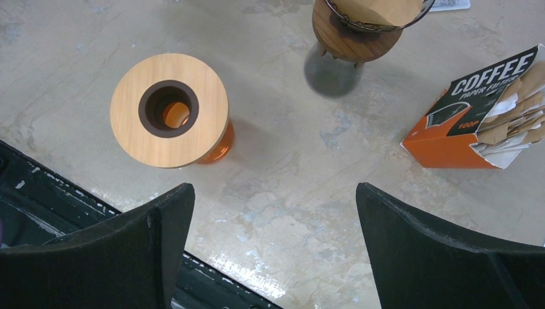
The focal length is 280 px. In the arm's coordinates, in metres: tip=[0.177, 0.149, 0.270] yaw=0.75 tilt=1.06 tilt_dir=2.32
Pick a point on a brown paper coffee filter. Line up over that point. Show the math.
Brown paper coffee filter: at (530, 84)
Going straight down, the gripper lands at: (275, 198)
Gap right in the picture ≈ 0.270 m
Gap up in the picture ≈ 0.116 m
Picture right, in the arm's axes = (cos(yaw), sin(yaw)) = (cos(0.75), sin(0.75)) = (0.732, 0.682)
Picture up, in the arm's axes = (-sin(yaw), cos(yaw)) = (-0.682, 0.732)
Move = gap right × picture right + gap up × picture up = 0.270 × (0.732, 0.682) + 0.116 × (-0.682, 0.732) = (0.119, 0.269) m
Goal = tip + move = (0.177, 0.149) + (0.119, 0.269) = (0.296, 0.418) m
Distance to move = √(0.119² + 0.269²) = 0.294 m
Lined up already (within 0.02 m)? 0.294 ≥ 0.02, so no
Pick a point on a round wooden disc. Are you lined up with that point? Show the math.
Round wooden disc: at (175, 151)
Going straight down, the gripper lands at: (275, 198)
Gap right in the picture ≈ -0.100 m
Gap up in the picture ≈ 0.042 m
Picture right, in the arm's axes = (cos(yaw), sin(yaw)) = (cos(0.75), sin(0.75)) = (0.732, 0.682)
Picture up, in the arm's axes = (-sin(yaw), cos(yaw)) = (-0.682, 0.732)
Move = gap right × picture right + gap up × picture up = -0.100 × (0.732, 0.682) + 0.042 × (-0.682, 0.732) = (-0.102, -0.037) m
Goal = tip + move = (0.177, 0.149) + (-0.102, -0.037) = (0.075, 0.112) m
Distance to move = √((-0.102)² + (-0.037)²) = 0.109 m
Lined up (within 0.02 m)? 0.109 ≥ 0.02, so no
